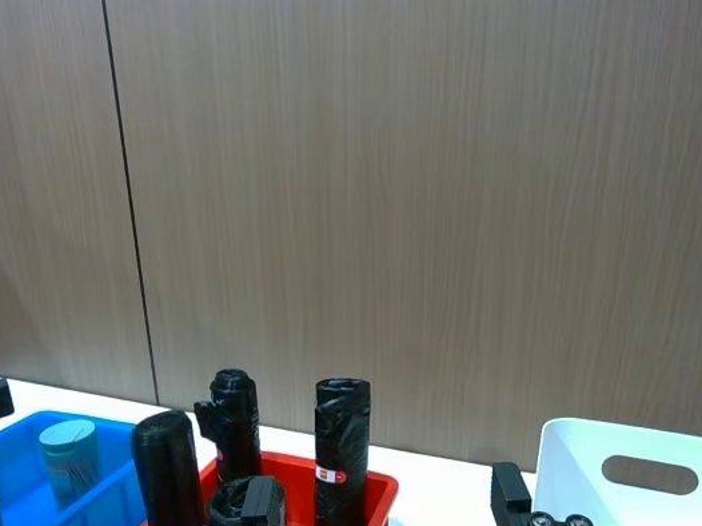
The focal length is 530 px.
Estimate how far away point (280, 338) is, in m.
0.647
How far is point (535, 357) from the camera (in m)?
0.558
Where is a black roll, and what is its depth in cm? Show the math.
Pixel: (340, 397)
Edges: (317, 473), (365, 475)
Size in the image = sqrt((365 - 317)^2 + (475 - 473)^2) = 48 px
Physical size: about 4.0 cm
Distance = focal length * physical size / size in the image = 530 * 4.0 / 48 = 44.2 cm
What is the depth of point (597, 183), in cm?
49.0
